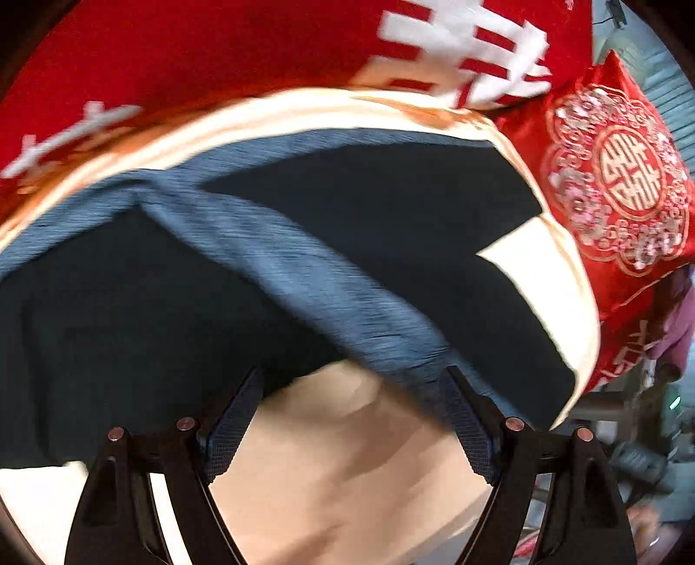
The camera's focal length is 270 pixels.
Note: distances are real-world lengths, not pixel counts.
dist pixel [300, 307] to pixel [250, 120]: 7.6 inches
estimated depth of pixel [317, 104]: 8.9 inches
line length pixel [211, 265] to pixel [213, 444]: 5.0 inches
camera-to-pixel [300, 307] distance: 6.6 inches
